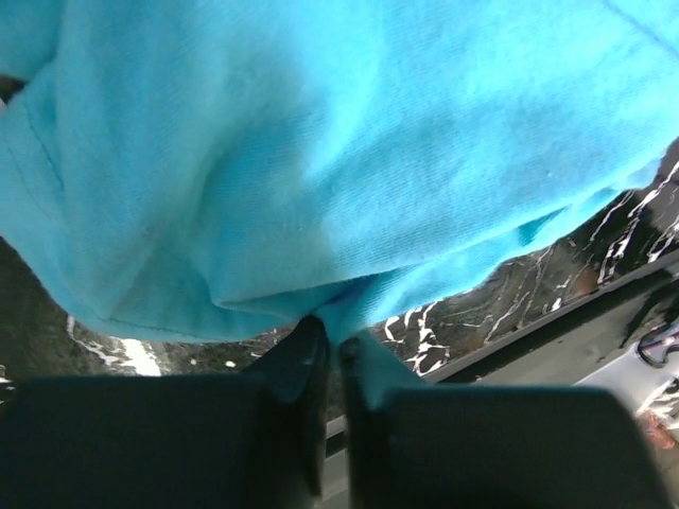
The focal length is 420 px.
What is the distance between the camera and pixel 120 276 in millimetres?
86

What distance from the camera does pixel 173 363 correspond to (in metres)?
0.145

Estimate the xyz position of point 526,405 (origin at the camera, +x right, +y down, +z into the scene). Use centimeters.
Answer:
(1.5, 1.2, 3.3)

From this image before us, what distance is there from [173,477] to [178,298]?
6.8 centimetres

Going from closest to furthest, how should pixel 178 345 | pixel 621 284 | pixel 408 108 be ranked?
pixel 408 108 → pixel 178 345 → pixel 621 284

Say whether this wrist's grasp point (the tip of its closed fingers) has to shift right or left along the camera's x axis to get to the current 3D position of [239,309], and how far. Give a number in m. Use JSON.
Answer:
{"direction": "left", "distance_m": 0.023}

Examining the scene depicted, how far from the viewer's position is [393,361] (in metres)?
0.092

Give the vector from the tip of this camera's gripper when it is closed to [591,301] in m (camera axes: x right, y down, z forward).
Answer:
(0.199, 0.015, 0.173)

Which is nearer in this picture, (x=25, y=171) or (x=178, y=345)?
(x=25, y=171)

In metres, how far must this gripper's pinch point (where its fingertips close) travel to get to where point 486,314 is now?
0.123

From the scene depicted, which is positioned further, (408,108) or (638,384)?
(638,384)

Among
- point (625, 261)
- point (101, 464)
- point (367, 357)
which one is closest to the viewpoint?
point (101, 464)

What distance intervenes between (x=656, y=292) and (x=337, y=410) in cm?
31.7

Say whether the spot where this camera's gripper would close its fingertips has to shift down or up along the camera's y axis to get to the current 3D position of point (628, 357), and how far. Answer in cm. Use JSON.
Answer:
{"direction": "down", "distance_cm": 9.5}

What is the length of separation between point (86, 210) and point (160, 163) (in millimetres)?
19

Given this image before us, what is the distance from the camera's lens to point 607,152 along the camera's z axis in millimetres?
80

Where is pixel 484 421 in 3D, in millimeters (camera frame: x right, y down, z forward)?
(11, 13, 32)

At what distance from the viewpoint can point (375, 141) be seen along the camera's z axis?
0.238ft

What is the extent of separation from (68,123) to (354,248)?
0.054 meters

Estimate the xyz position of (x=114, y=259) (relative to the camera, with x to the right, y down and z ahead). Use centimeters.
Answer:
(-4.5, 0.0, 8.2)

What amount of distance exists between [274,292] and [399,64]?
54mm

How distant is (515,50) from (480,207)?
0.028m

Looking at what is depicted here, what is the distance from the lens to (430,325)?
214 mm

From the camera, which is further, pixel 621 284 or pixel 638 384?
pixel 638 384

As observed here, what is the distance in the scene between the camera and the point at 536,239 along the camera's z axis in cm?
10.1

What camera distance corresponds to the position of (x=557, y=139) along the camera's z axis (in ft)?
0.254

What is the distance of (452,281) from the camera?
11.0 cm
